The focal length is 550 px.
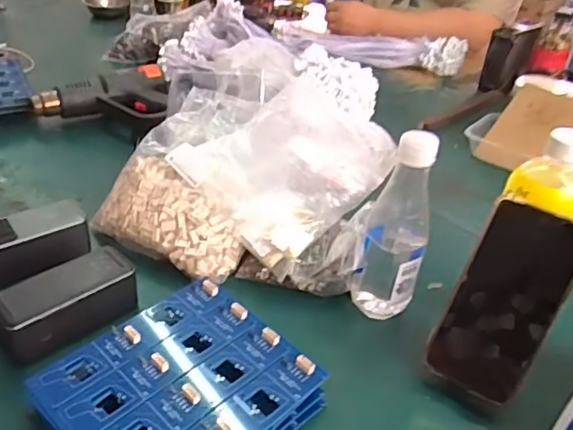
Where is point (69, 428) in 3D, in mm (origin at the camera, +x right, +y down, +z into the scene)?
(-165, 162, 399)

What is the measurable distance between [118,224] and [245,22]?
0.568 meters

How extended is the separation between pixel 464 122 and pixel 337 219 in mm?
425

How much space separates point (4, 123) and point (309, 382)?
2.276 ft

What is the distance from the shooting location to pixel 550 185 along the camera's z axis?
492 mm

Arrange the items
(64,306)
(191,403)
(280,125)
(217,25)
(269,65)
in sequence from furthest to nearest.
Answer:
(217,25) > (269,65) > (280,125) > (64,306) > (191,403)

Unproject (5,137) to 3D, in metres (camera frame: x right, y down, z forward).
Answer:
(-0.443, -0.122, 0.833)

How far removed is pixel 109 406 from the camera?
41.9 cm

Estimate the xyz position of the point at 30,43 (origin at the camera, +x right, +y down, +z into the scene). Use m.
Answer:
(-0.601, -0.401, 1.252)

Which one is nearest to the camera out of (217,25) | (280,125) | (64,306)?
(64,306)

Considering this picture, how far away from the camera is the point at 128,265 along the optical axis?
0.529m

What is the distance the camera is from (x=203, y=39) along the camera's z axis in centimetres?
104.8

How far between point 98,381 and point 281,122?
384 mm

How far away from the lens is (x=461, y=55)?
111.0 centimetres

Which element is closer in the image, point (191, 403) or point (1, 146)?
point (191, 403)

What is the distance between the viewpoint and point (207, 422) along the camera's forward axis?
41.4cm

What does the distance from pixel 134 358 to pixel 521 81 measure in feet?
2.596

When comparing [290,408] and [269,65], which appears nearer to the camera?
[290,408]

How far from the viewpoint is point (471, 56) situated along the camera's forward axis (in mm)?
1203

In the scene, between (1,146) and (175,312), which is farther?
(1,146)

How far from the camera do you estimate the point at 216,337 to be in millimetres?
484

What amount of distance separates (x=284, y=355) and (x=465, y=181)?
1.681 feet

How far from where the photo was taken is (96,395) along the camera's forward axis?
16.73 inches
